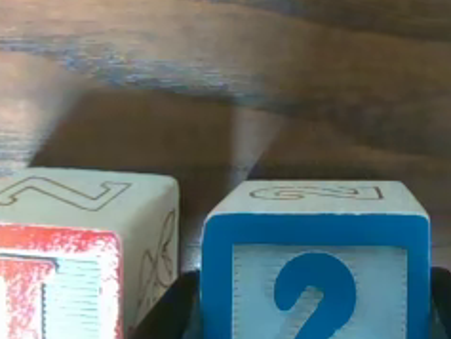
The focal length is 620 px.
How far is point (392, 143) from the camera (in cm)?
11.0
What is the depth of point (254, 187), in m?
0.103
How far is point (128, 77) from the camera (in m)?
0.112
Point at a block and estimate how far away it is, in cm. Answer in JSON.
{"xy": [316, 258], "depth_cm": 8.0}
